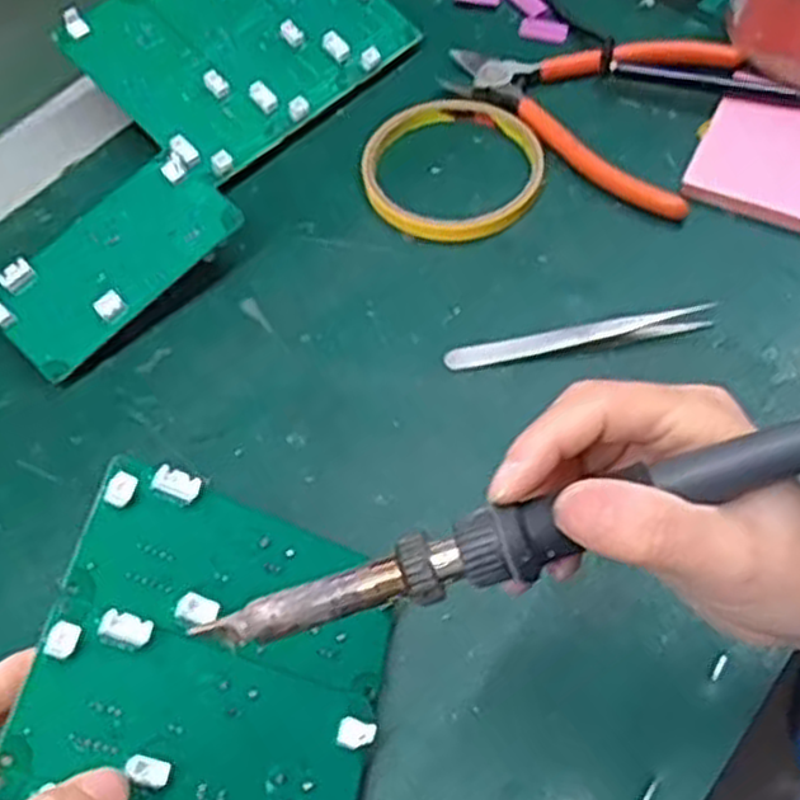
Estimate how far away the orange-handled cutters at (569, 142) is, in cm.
46.7
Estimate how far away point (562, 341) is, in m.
0.394
